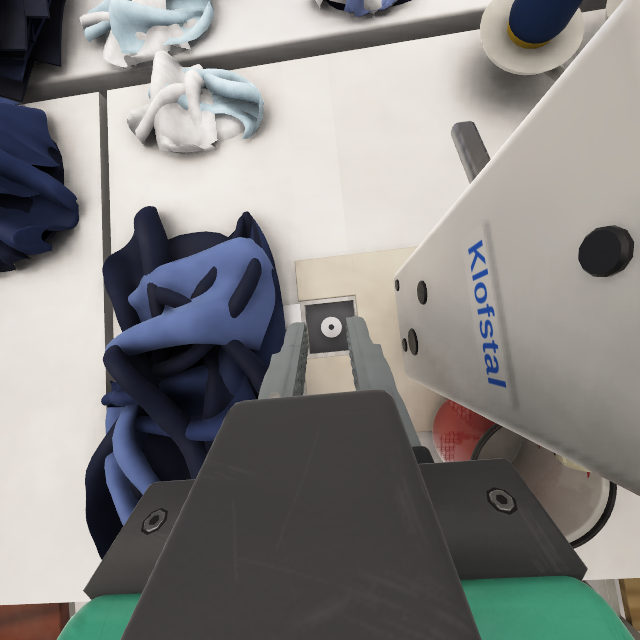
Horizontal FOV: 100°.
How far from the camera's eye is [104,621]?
40 mm

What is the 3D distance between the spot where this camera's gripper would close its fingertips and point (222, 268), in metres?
0.12

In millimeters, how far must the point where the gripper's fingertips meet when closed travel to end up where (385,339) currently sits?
110

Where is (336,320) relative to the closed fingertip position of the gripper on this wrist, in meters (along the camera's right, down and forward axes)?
(0.012, -0.007, 0.100)

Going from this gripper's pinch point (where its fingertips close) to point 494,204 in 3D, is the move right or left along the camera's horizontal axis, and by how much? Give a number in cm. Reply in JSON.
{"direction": "right", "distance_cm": 4.1}

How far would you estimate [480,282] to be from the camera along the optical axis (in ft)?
0.25

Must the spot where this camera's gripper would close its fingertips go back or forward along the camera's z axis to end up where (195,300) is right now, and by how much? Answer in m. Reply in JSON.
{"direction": "forward", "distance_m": 0.046}

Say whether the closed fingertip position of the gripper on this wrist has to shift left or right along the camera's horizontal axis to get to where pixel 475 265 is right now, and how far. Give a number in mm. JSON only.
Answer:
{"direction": "right", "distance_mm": 42}

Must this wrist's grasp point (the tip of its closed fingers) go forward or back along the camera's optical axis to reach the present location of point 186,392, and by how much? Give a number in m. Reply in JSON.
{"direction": "forward", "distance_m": 0.053}

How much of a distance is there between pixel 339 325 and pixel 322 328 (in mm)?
17

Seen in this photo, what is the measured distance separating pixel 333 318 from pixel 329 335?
18 millimetres

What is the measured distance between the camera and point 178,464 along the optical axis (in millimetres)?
232

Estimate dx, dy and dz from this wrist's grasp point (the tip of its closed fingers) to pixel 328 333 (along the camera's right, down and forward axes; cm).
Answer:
(0.4, 0.6, 9.9)

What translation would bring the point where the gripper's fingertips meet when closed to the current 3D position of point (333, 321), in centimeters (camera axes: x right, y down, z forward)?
(0.9, -0.6, 10.0)

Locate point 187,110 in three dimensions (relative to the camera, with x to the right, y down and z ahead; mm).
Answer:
(-141, -222, 282)

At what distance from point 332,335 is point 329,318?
0.02 metres

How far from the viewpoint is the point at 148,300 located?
0.24 metres

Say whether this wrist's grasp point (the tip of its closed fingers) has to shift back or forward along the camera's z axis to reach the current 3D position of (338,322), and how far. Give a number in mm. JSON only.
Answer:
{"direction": "forward", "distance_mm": 100}

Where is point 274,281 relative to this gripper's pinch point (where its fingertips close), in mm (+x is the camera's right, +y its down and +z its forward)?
(-49, -45, 92)

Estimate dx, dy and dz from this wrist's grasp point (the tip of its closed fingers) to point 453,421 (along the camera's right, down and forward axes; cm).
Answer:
(10.4, 7.5, 4.6)
